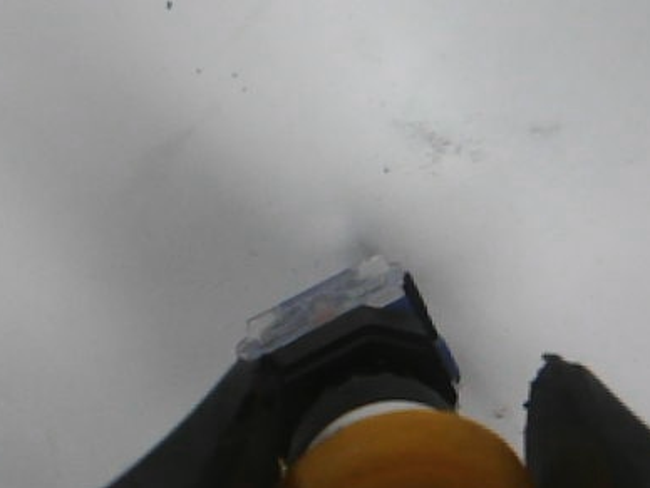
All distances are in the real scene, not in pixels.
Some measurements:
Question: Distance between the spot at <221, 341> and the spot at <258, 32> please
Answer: Approx. 2.9 in

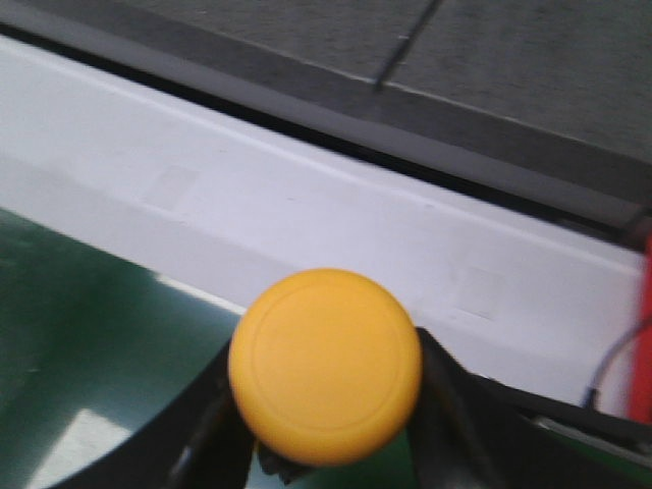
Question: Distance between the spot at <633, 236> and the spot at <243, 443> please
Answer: Approx. 16.0 in

